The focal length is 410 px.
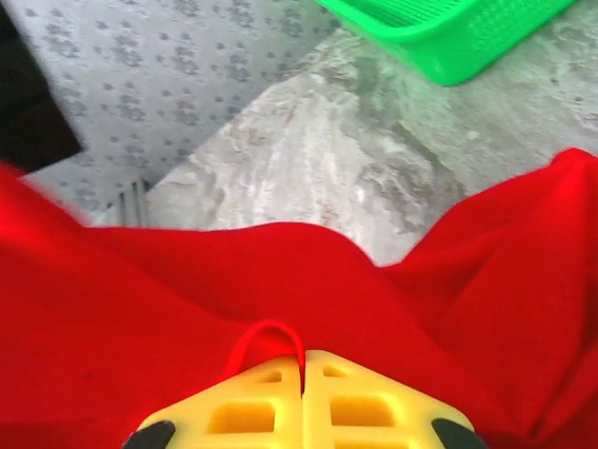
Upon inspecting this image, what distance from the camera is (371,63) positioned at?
53.1 cm

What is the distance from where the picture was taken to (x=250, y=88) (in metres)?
0.71

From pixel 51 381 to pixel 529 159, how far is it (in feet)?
1.15

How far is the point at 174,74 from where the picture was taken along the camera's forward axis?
0.65 m

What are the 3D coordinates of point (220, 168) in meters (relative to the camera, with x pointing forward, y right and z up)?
(0.588, -0.112, 0.081)

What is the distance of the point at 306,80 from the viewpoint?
59.8 centimetres

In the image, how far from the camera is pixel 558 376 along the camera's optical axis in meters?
0.20

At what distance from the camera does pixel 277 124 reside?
22.47 inches

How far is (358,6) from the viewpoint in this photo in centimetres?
62.0

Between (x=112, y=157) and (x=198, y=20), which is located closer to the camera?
(x=198, y=20)

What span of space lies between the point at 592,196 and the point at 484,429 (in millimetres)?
137

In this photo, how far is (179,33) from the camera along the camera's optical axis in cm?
61.9

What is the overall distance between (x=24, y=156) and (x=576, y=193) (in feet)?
0.87

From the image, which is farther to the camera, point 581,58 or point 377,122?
point 377,122

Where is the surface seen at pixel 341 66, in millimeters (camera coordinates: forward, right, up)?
(566, 59, 218)

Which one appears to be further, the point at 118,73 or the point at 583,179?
the point at 118,73

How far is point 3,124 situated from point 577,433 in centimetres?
28.3
